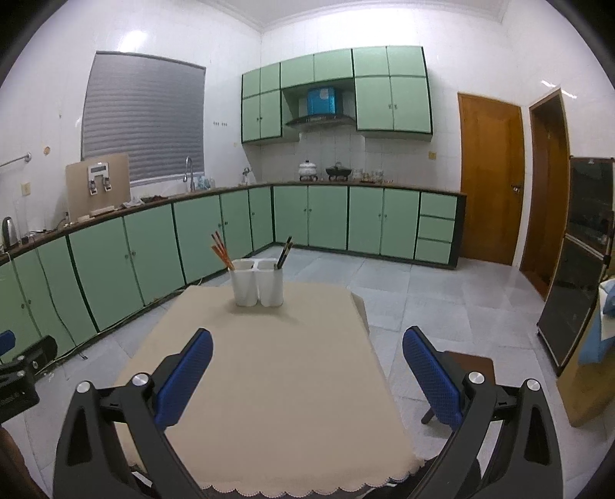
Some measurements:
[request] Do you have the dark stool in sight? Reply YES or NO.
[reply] YES
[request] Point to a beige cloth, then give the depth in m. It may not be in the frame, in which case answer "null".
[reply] 269,376, 0.42 m
